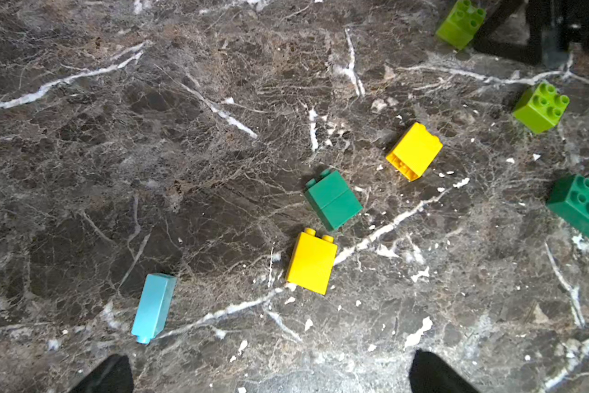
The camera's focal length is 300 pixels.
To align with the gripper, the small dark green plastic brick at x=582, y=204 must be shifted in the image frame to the left.
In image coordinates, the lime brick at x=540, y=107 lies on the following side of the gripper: right.
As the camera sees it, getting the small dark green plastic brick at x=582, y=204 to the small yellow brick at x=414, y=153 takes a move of 149 mm left, 43 mm up and 2 mm forward.
